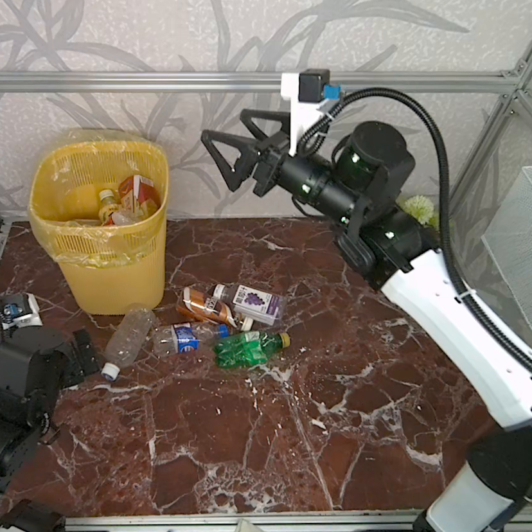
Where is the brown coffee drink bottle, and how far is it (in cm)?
(197, 306), 99.9 cm
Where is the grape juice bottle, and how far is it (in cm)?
(266, 308), 101.4 cm
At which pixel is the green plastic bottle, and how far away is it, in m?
(247, 349), 0.964 m
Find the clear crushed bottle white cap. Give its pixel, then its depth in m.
(130, 340), 0.951 m
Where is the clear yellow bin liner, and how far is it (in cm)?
(102, 193), 101.4 cm
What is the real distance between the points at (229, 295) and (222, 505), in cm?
41.8
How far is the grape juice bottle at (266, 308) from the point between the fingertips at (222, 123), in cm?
50.7
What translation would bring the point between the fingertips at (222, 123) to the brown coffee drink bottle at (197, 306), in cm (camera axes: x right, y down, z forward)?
-3.4, 27.0, 39.4
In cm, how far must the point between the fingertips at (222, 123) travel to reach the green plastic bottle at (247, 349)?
51.0
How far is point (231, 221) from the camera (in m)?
1.231
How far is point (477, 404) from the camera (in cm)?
91.6
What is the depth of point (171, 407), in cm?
91.8
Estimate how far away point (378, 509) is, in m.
0.799
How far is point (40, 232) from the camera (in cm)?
82.1
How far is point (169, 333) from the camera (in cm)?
98.6
